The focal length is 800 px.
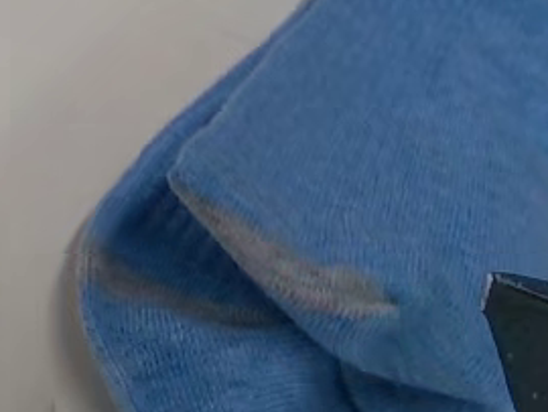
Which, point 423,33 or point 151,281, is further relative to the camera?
point 423,33

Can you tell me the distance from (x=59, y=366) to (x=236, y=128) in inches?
2.22

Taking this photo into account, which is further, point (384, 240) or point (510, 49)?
point (510, 49)

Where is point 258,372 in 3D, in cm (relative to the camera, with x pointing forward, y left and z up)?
(12.7, 0.3, -2.6)

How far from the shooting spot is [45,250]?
5.77 inches

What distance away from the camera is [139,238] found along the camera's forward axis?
143 mm

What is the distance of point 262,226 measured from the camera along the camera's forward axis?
0.467 feet

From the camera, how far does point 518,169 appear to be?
7.15 inches

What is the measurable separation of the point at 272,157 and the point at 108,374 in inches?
2.08

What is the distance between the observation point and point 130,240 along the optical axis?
142 mm

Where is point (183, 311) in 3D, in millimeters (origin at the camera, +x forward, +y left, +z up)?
(135, 15, -18)

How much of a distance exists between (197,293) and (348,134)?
49 mm

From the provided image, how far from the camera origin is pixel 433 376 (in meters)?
0.132

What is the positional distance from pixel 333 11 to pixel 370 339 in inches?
3.53

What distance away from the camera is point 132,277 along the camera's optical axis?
0.454ft

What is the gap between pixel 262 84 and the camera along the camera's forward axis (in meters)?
0.169

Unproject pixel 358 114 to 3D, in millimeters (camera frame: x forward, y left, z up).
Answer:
(172, -17, 19)

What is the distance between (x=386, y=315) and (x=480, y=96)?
2.93 inches

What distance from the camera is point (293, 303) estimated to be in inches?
5.23

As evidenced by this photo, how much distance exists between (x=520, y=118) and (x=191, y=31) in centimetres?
7.8
